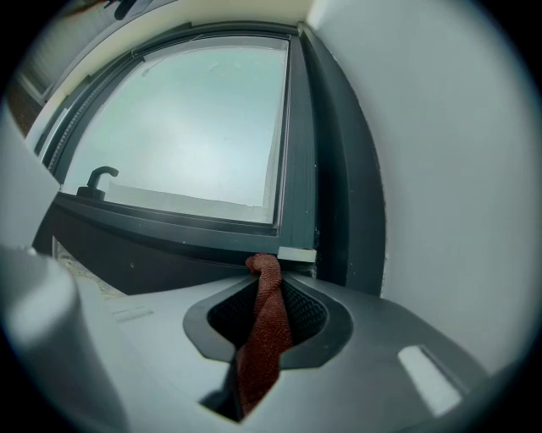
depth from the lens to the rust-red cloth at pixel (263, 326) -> Around 7.9 centimeters.
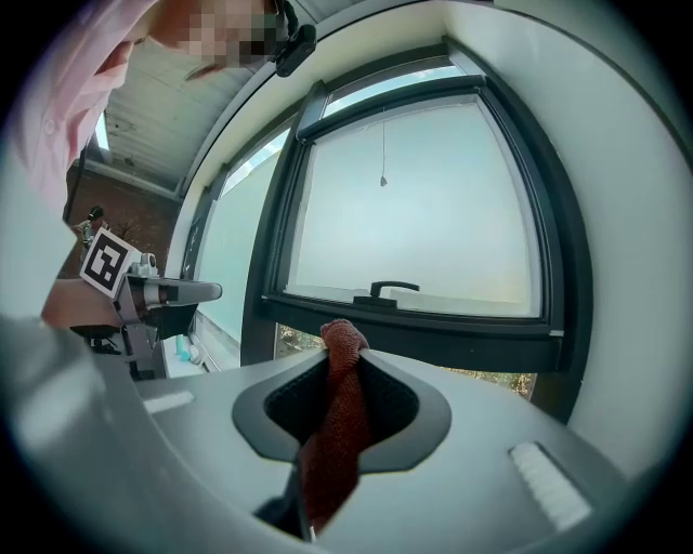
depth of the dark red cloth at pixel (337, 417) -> Around 7.4 centimeters.
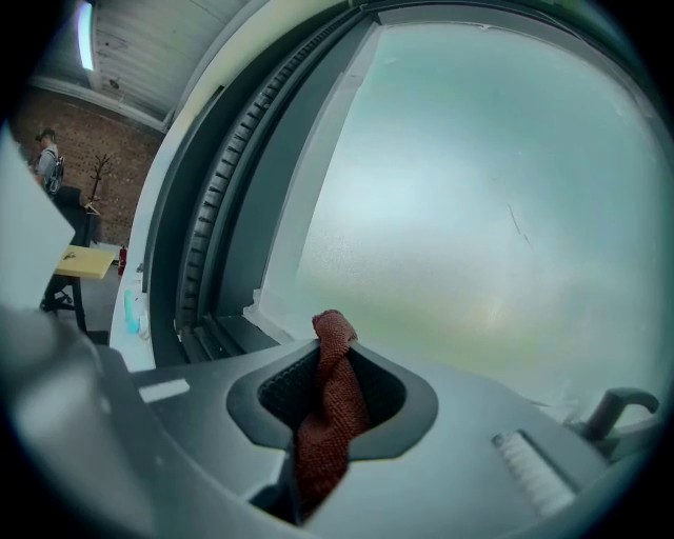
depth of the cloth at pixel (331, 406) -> Around 7.4 centimeters.
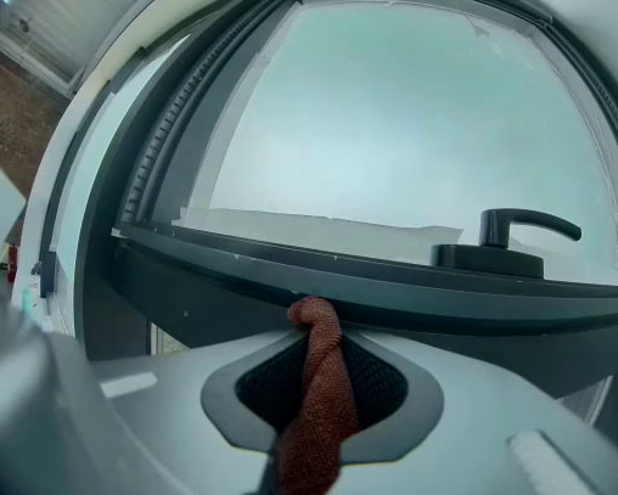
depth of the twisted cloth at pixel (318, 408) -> Around 7.5 centimeters.
